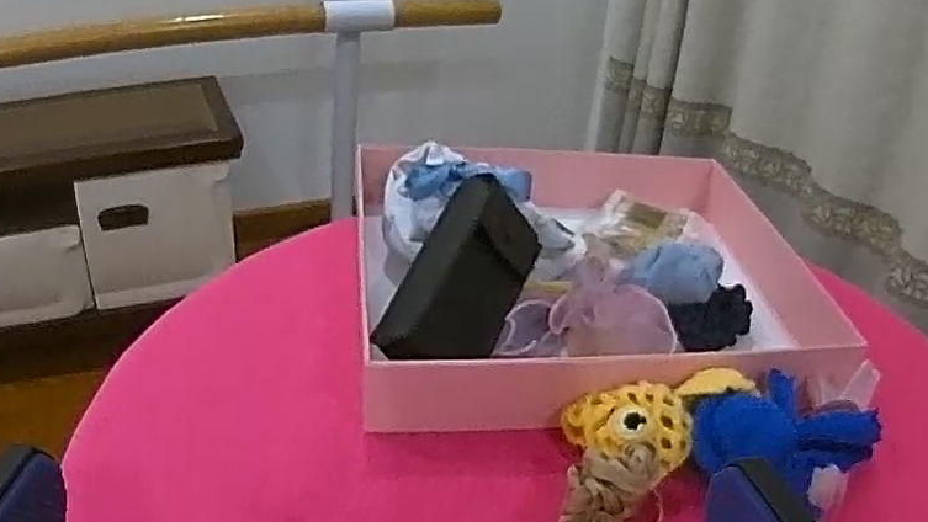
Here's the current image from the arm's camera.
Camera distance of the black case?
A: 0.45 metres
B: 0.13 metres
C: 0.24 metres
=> A
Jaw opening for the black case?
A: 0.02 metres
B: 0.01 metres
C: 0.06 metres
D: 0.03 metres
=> C
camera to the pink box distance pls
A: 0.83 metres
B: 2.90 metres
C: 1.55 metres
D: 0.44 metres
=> D
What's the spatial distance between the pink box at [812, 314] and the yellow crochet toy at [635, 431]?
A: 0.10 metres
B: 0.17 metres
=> B
